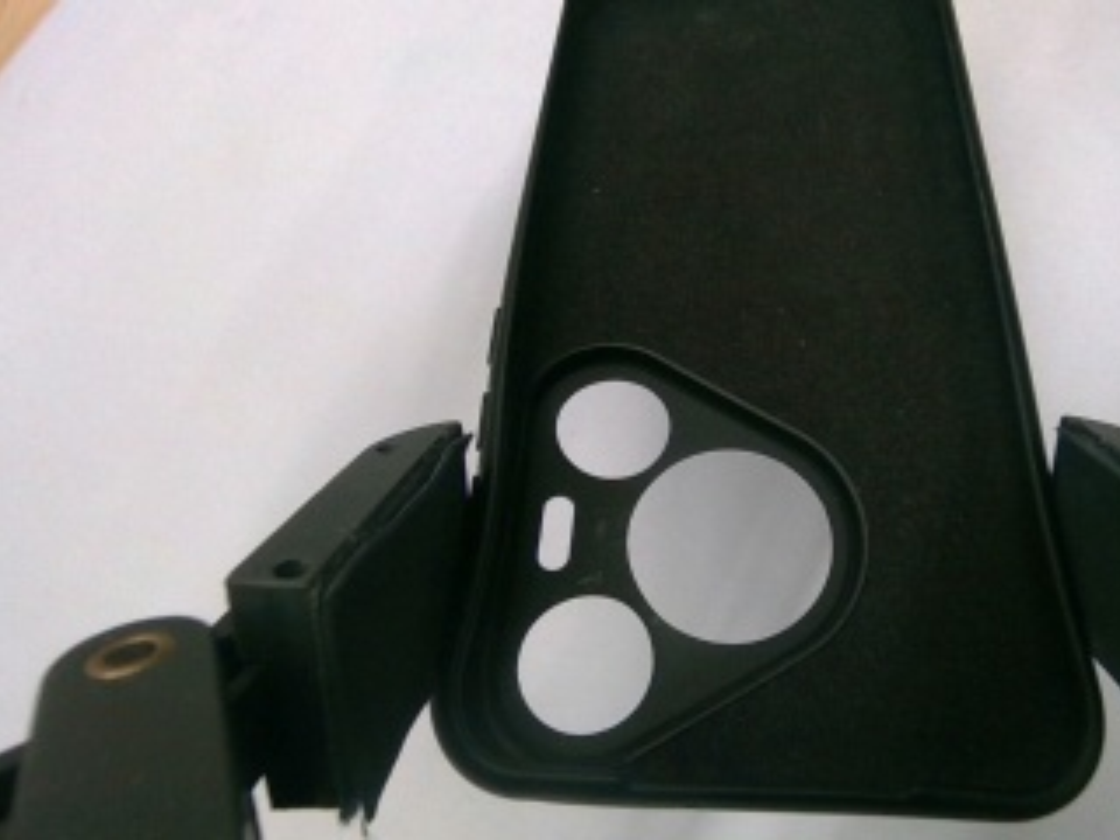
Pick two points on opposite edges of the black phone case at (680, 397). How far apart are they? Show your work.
Actual span ≈ 7.1 cm
Edge pixels: (490, 389), (1032, 412)
Span in the image = √((1032 − 490)² + (412 − 389)²) = 542 px
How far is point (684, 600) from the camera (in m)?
0.19
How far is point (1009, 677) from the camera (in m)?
0.08
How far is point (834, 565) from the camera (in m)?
0.09
